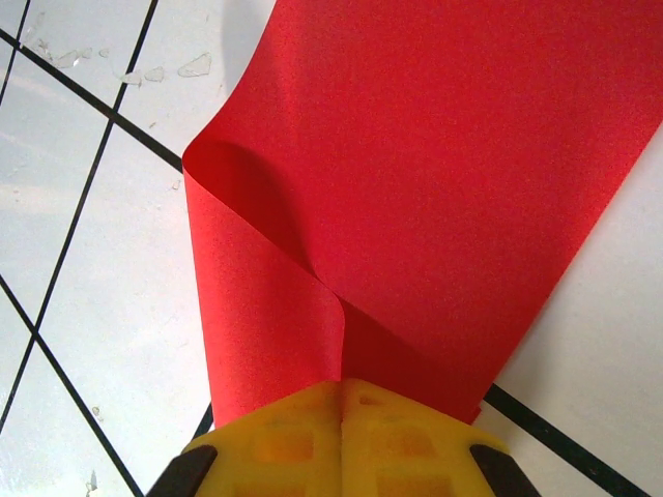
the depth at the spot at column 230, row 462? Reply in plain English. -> Estimated at 6.1 cm.
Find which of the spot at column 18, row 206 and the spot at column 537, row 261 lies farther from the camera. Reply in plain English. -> The farther one is the spot at column 18, row 206.
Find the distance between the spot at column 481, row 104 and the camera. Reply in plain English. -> About 8.3 cm from the camera.
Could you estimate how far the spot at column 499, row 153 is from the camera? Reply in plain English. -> Approximately 8.1 cm.
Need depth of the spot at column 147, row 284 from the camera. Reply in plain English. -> I'd say 13.6 cm.
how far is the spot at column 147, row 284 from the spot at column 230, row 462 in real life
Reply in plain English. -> Close to 9.1 cm.
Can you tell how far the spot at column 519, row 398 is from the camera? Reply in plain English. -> Roughly 7.7 cm from the viewpoint.
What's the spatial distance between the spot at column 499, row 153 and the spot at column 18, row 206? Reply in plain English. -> approx 21.0 cm
